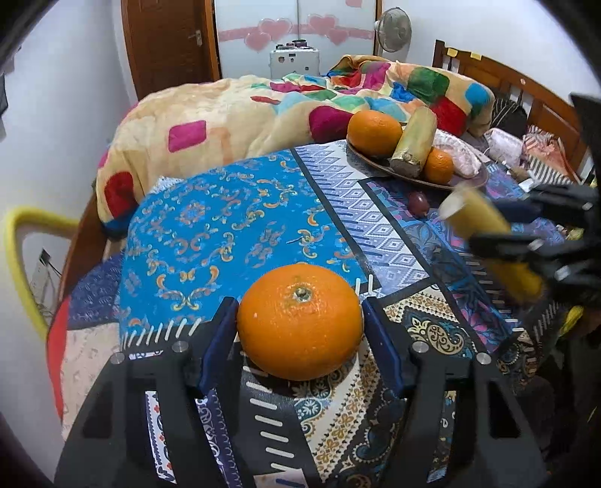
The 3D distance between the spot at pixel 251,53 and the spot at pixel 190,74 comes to eighty-three centimetres.
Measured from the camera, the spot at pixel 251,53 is one hundred forty-one centimetres away.
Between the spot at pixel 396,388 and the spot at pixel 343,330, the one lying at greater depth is the spot at pixel 343,330.
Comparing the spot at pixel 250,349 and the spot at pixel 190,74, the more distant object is the spot at pixel 190,74.
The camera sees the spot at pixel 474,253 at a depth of twelve centimetres.
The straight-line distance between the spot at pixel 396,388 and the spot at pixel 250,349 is six centimetres.
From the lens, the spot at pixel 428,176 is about twenty-one centimetres away.
